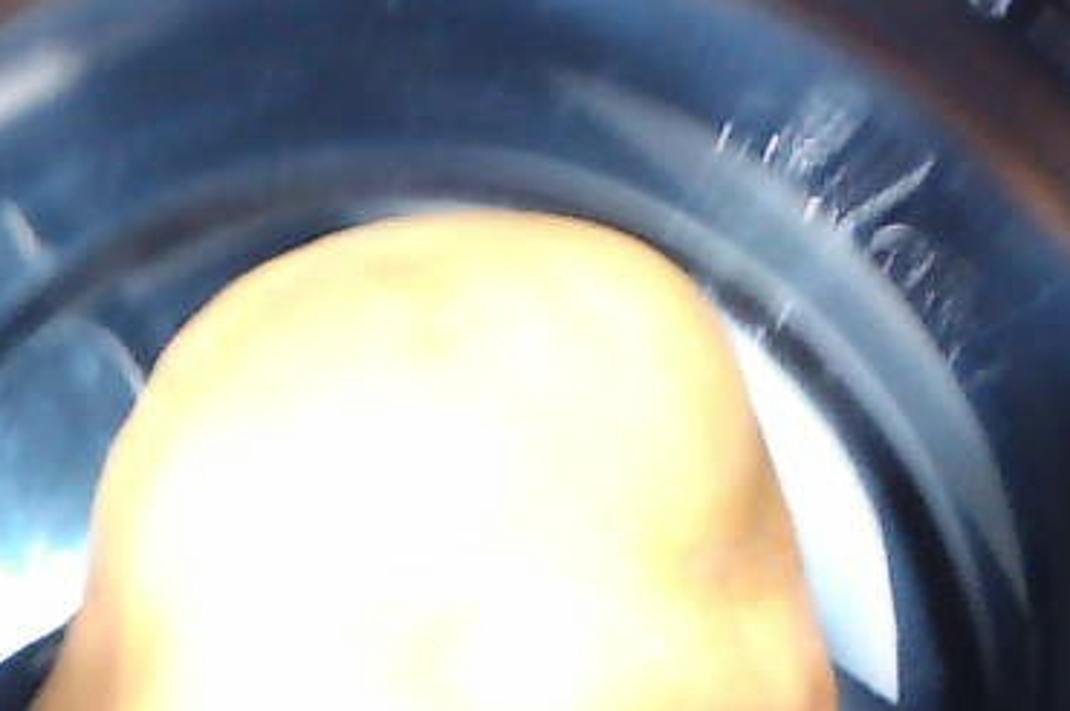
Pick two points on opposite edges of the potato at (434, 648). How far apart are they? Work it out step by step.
True size ≈ 5.4 cm
Endpoints: (62, 648), (825, 648)
Apparent size = 825 − 62 = 763 px
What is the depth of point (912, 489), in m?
0.16
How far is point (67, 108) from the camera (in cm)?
14.5
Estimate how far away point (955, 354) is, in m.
0.15
